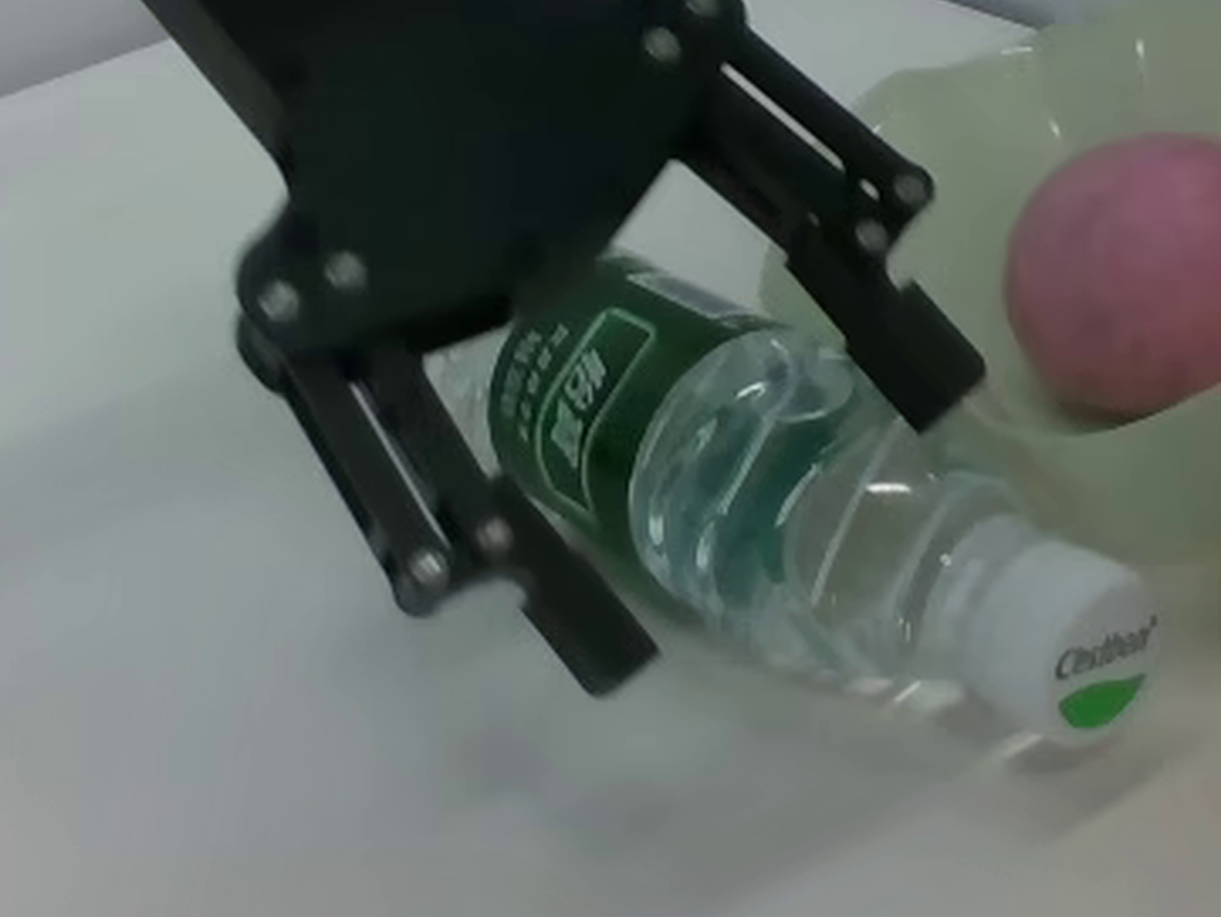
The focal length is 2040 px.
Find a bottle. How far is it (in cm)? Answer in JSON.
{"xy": [691, 431], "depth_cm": 39.3}
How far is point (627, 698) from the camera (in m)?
0.413
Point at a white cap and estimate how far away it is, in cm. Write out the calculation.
Position in the image: (1060, 641)
Edges: (974, 602), (1147, 679)
Size in pixels = √((1147 - 974)² + (679 - 602)²) = 189 px
True size ≈ 3.2 cm
Depth = focal length × true size / size in pixels = 2040 × 3.2 / 189 = 34.5 cm
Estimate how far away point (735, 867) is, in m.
0.365
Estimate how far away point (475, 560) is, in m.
0.287
